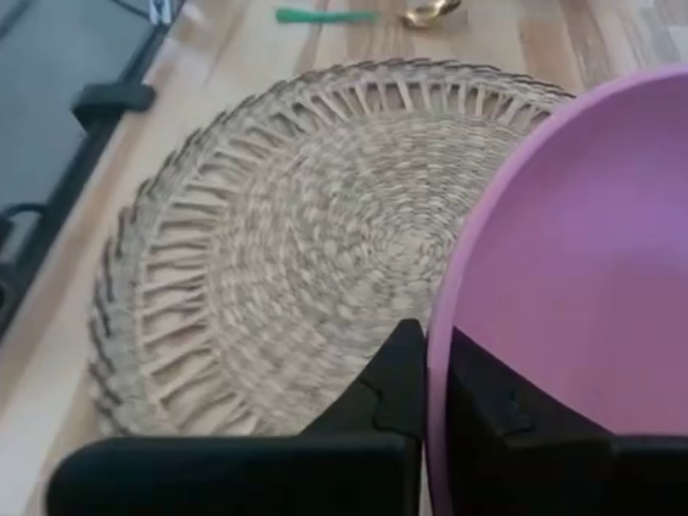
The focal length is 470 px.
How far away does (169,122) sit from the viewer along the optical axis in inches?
14.34

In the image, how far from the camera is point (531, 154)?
0.323 feet

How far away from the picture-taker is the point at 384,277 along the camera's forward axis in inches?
10.45

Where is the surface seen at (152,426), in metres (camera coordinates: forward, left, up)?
(0.228, 0.090, -0.080)

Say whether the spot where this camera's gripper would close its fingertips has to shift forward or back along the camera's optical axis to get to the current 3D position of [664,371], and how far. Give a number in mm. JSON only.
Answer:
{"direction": "forward", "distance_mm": 22}

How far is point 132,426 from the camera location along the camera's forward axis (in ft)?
0.75

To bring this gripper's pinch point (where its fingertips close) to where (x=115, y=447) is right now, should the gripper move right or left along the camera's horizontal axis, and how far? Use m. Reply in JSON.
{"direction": "left", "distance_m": 0.037}

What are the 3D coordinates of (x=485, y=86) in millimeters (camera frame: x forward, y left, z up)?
(353, -110, 133)

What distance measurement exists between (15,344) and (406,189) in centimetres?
24.2

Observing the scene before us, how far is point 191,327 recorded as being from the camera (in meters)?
0.26

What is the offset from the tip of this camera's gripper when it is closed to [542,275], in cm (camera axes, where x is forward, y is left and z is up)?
(1.6, -3.5, 1.4)

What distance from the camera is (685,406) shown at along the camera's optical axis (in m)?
0.13

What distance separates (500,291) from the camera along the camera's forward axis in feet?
0.39

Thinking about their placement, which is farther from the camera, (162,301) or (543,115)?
(543,115)

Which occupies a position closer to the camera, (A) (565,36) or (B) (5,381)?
(B) (5,381)

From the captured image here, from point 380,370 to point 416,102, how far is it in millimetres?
311

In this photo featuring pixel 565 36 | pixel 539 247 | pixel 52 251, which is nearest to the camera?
pixel 539 247

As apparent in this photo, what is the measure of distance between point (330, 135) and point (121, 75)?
0.20 meters

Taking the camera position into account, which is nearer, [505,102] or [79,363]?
[79,363]

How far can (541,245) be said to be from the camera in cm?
12.2

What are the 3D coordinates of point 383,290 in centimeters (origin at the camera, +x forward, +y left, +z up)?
(26.0, -2.3, -1.8)

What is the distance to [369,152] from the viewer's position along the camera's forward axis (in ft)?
1.06

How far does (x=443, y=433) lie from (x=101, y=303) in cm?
24.0

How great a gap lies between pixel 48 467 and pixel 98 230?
143mm

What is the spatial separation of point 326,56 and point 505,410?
38.6 centimetres

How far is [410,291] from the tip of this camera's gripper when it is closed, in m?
0.15

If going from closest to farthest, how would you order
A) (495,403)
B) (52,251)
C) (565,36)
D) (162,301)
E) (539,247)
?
(495,403)
(539,247)
(162,301)
(52,251)
(565,36)
